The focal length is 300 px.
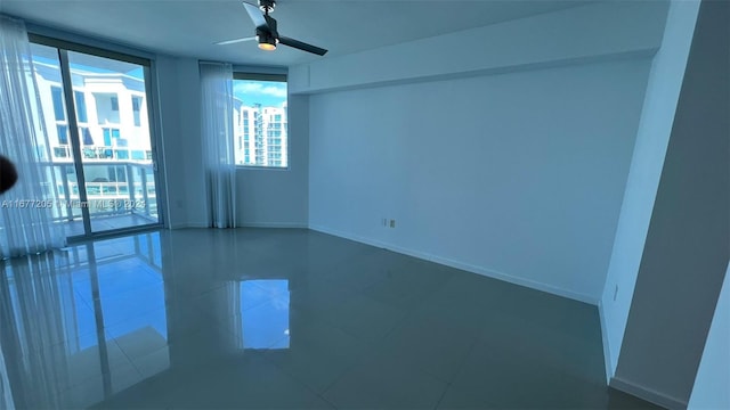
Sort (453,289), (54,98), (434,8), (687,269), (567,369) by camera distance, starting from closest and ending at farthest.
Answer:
(687,269) → (567,369) → (434,8) → (453,289) → (54,98)

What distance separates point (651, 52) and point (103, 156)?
235 inches

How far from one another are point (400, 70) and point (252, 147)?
8.75ft

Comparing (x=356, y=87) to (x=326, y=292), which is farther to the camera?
(x=356, y=87)

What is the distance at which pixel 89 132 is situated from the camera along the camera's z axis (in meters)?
3.87

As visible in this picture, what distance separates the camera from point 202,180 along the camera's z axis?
4633mm

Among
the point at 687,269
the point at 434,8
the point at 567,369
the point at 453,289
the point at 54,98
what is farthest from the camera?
the point at 54,98

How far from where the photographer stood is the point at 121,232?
424 cm

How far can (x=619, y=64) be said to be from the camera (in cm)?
240

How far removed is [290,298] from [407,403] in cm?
137

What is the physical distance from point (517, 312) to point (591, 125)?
1710 millimetres

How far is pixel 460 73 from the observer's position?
2.99 meters

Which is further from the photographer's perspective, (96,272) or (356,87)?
(356,87)

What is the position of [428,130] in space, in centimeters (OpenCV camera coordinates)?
(74, -87, 349)

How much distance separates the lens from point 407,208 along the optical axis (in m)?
3.80

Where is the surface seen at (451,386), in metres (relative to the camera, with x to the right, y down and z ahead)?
(0.49, 1.03, 1.70)

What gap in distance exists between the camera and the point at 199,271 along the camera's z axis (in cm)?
312

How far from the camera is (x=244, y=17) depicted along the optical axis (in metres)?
2.71

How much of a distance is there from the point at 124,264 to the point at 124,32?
8.29ft

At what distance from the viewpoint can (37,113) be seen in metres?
3.18

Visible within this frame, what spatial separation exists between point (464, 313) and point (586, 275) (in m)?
1.23

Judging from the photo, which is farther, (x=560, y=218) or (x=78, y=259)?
(x=78, y=259)

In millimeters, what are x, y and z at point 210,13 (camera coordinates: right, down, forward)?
(-1370, -1703, 2656)
